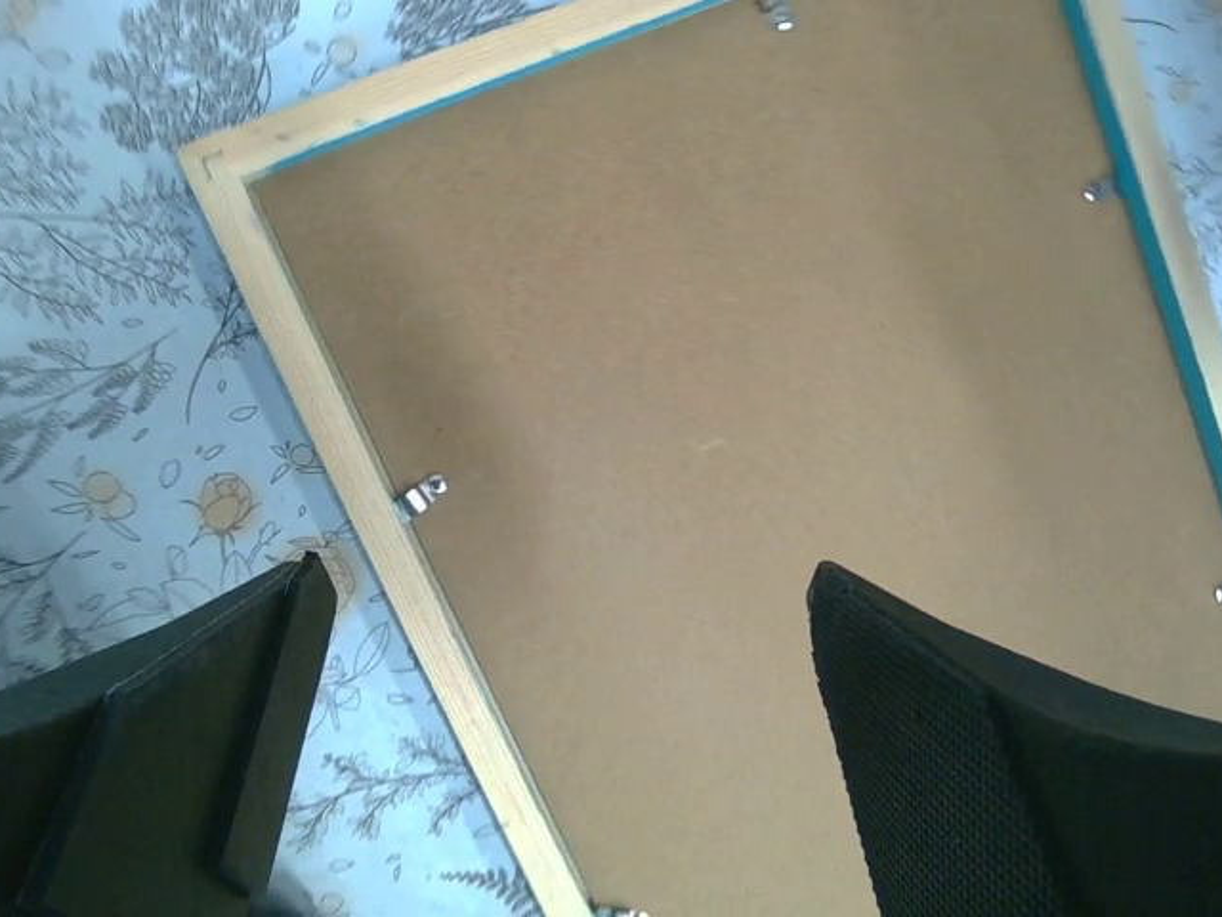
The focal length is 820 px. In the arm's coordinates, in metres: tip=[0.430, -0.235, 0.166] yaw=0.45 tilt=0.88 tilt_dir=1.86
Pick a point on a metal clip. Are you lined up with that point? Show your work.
Metal clip: pixel (421, 495)
Where the gripper would land if lowered straight down: (493, 517)
Gap right in the picture ≈ -0.024 m
Gap up in the picture ≈ 0.007 m
Picture right, in the arm's axes = (cos(yaw), sin(yaw)) = (cos(0.45), sin(0.45)) = (0.900, 0.435)
Picture up, in the arm's axes = (-sin(yaw), cos(yaw)) = (-0.435, 0.900)
Move = gap right * picture right + gap up * picture up = -0.024 * (0.900, 0.435) + 0.007 * (-0.435, 0.900) = (-0.025, -0.004) m
Goal = tip + move = (0.430, -0.235) + (-0.025, -0.004) = (0.405, -0.239) m
Length of the move = sqrt((-0.025)^2 + (-0.004)^2) = 0.025 m
Lined up (within 0.02 m)? 0.025 >= 0.02, so no
